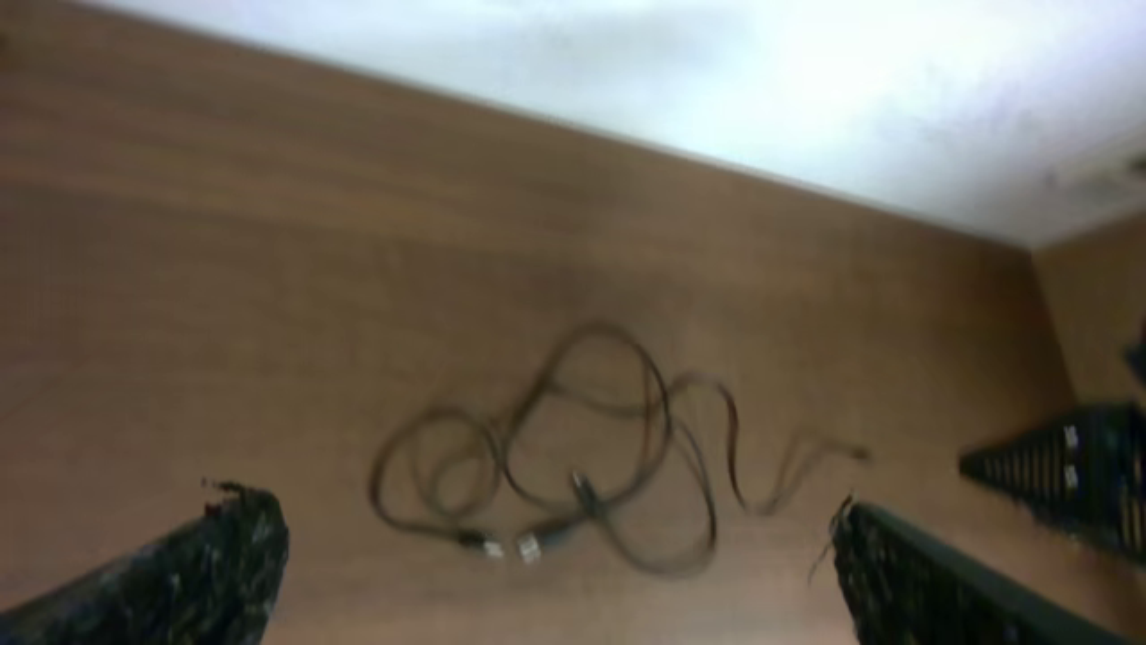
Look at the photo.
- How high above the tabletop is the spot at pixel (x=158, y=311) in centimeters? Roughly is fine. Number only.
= 0
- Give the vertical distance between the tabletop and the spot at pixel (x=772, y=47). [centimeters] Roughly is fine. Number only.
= 16
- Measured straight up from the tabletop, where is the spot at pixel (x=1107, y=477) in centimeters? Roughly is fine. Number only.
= 29
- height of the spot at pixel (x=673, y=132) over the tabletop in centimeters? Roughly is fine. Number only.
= 3
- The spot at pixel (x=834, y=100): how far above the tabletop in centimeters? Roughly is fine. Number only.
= 13
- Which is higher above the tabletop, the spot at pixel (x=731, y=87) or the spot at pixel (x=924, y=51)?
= spot at pixel (x=924, y=51)
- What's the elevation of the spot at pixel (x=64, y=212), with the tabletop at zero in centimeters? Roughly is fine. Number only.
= 0
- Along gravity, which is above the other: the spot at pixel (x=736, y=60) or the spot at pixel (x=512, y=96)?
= spot at pixel (x=736, y=60)
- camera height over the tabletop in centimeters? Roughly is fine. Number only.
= 44
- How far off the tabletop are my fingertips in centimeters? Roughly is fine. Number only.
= 35
